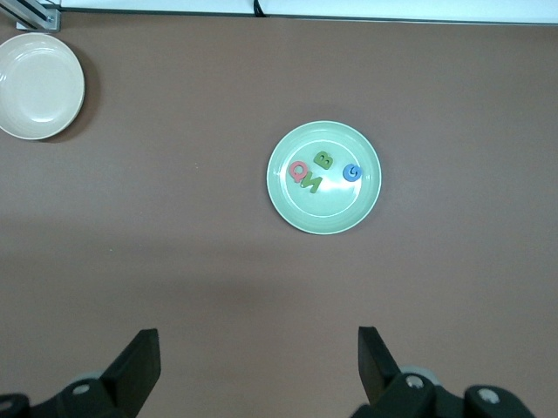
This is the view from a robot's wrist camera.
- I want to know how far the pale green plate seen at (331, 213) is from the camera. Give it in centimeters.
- The camera sees the pale green plate seen at (331, 213) at a depth of 60.0 cm.
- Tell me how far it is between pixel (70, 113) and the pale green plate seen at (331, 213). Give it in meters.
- Measured in 3D, the distance from pixel (70, 113) to the pale green plate seen at (331, 213) is 0.521 m.
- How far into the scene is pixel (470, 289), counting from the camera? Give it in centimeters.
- The range from the camera to pixel (470, 289) is 59.0 cm.
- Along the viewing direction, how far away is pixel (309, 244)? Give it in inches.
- Pixel (309, 244) lies at roughly 24.0 in from the camera.
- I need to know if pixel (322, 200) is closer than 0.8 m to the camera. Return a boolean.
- True
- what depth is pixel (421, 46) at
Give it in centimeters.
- Along the camera's viewing axis, pixel (421, 46) is 59.7 cm out.
